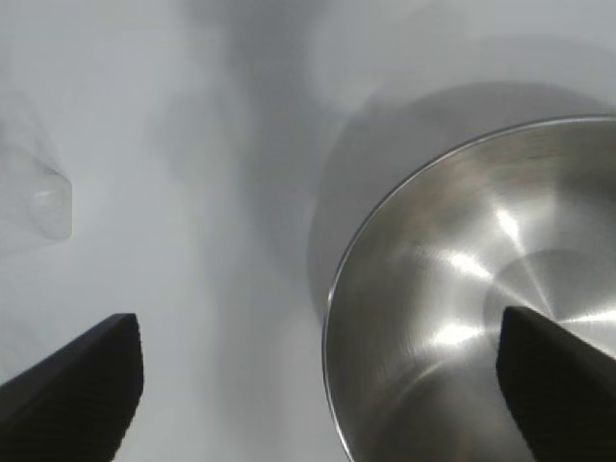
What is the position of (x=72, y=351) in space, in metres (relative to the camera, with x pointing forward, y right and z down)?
(0.099, -0.047, 0.026)

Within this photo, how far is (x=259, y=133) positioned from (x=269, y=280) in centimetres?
9.9

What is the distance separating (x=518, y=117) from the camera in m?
0.29

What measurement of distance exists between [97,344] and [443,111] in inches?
10.21

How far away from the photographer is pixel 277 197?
326mm

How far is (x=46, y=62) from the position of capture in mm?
387

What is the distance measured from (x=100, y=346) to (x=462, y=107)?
262mm

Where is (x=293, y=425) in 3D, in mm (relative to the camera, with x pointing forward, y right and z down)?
(318, -12, 132)

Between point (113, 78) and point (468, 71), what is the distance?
25.1 centimetres

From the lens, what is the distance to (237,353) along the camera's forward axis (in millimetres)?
333

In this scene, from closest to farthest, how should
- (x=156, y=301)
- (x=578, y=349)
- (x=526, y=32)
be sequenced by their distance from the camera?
(x=578, y=349) < (x=526, y=32) < (x=156, y=301)

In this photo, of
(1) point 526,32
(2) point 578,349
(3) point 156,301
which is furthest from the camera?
(3) point 156,301

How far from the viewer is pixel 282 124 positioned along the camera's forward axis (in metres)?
0.33

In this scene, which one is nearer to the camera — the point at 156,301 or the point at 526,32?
the point at 526,32

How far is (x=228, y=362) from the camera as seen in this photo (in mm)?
334

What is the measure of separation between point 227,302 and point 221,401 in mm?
67

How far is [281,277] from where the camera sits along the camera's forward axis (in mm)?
324

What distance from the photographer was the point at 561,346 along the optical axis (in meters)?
0.10

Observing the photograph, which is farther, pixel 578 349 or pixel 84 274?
pixel 84 274

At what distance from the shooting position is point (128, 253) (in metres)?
0.36

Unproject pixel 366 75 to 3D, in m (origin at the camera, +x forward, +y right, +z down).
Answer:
(0.318, 0.035, -0.093)

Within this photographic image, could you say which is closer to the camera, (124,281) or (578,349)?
(578,349)

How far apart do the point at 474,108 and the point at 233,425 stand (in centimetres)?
25.7
